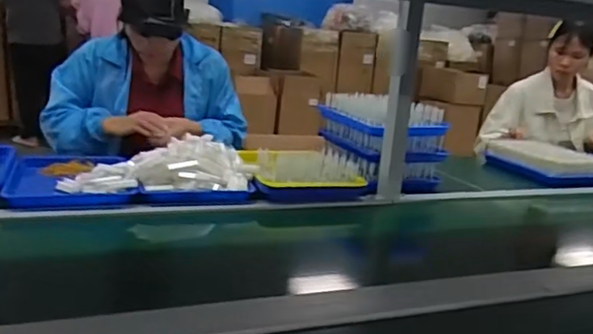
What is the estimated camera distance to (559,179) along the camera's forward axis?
63.25 inches

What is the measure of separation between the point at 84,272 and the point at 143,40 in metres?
0.787

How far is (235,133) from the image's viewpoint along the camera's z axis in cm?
166.2

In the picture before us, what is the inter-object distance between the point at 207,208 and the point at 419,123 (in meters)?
0.568

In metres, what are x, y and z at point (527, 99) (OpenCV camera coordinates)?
(0.816, -0.239, 2.101)

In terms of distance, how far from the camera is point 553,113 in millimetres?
2042

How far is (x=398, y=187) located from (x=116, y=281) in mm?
974

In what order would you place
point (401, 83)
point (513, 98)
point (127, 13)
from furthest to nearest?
point (513, 98), point (127, 13), point (401, 83)

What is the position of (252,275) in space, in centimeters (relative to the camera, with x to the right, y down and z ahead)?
(-13.4, 32.9, 181.8)

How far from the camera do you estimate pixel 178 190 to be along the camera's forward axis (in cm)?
120.4

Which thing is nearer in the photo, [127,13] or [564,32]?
[127,13]

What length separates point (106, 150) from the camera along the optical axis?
1.522m

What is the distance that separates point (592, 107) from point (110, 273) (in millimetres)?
1677

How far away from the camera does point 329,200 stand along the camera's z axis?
1.313m

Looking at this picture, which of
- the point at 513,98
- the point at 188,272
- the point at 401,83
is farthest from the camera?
the point at 513,98

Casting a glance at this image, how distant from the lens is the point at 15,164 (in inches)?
51.47

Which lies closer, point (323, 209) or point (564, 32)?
point (323, 209)

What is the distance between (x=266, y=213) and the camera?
1.260m

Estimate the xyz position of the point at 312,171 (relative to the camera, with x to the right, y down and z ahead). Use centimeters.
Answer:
(3.5, 1.1, 132.2)

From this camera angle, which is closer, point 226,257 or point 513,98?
point 226,257

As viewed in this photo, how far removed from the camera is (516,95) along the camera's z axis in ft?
6.495

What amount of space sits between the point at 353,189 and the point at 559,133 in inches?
42.28

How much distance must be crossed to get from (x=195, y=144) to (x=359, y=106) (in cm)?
50.6
